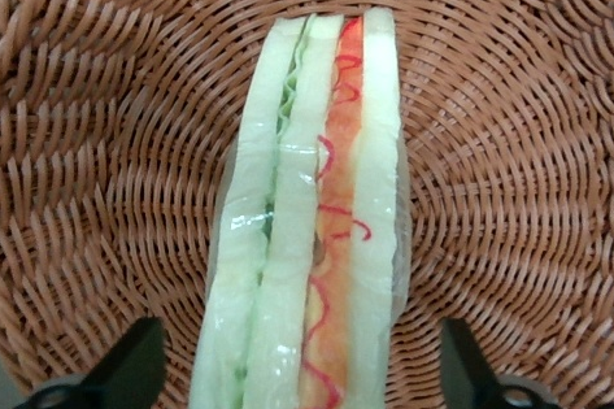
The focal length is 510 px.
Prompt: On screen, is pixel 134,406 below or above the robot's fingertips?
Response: Pixel 134,406 appears below the robot's fingertips in the photo.

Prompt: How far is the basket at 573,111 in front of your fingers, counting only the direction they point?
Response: 5.7cm ahead.

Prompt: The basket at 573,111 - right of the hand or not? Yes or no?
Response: Yes.

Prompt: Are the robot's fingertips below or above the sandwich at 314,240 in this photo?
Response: In the photo, the robot's fingertips are below the sandwich at 314,240.

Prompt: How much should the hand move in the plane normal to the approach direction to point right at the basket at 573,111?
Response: Move 10.8cm right and 6.8cm up.

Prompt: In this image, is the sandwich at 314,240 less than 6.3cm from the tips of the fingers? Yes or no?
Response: Yes.

